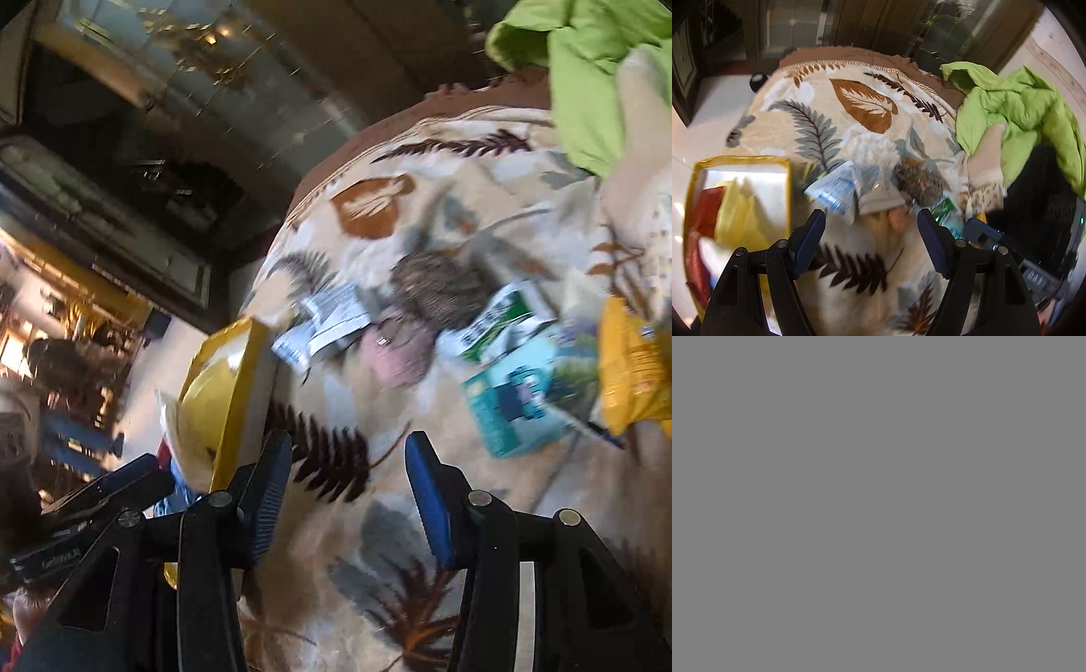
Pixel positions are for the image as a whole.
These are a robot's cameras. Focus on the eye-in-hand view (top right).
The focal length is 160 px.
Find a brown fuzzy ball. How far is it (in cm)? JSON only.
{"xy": [917, 183], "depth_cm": 21.7}
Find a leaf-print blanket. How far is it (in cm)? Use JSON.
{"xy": [852, 103], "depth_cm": 28.1}
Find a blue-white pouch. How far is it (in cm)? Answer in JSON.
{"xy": [834, 193], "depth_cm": 18.0}
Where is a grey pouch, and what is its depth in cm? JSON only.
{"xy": [875, 191], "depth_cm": 19.2}
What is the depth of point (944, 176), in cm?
29.2
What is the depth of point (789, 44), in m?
0.66
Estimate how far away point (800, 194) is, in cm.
19.7
